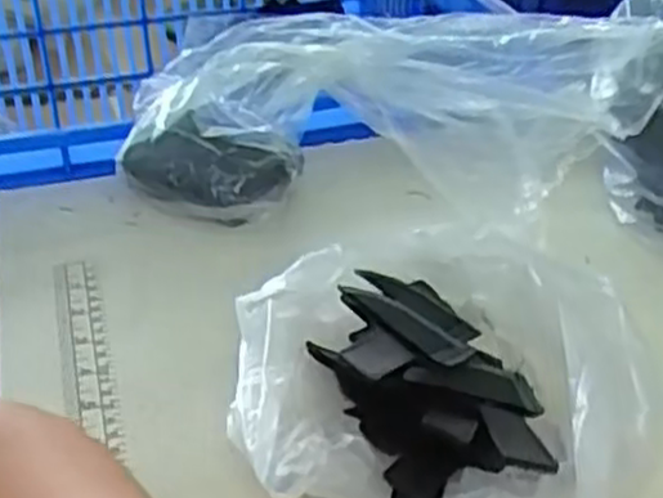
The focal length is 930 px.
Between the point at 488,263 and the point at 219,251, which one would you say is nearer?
the point at 488,263

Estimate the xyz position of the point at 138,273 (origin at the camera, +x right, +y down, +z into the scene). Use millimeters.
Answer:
(-111, 14, 535)

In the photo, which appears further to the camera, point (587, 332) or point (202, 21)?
point (202, 21)

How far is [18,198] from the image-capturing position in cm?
60.1

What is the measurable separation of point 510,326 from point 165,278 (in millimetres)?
203

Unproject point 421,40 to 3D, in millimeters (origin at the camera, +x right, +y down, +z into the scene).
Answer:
(54, -126, 570)

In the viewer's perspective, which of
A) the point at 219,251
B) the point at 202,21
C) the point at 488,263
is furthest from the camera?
the point at 202,21

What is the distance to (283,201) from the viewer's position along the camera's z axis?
0.54 meters

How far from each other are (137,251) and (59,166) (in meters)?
0.11

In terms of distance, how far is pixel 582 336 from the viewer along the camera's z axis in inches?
16.34

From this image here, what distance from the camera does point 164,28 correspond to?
100.5cm

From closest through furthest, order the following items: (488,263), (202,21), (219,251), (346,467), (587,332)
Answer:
(346,467)
(587,332)
(488,263)
(219,251)
(202,21)

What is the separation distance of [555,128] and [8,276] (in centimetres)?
32.7

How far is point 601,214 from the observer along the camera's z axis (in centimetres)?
59.6

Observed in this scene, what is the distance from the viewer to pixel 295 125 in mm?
654

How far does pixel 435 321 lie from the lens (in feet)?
1.44

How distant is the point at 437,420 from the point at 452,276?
105mm

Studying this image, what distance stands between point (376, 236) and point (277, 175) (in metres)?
0.08

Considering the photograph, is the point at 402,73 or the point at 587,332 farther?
the point at 402,73

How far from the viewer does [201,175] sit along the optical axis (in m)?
0.55

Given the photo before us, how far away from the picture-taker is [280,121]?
24.53 inches

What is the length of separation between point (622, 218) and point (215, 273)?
0.25 m

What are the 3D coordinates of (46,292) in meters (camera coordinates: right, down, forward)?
(-0.159, 0.024, 0.517)
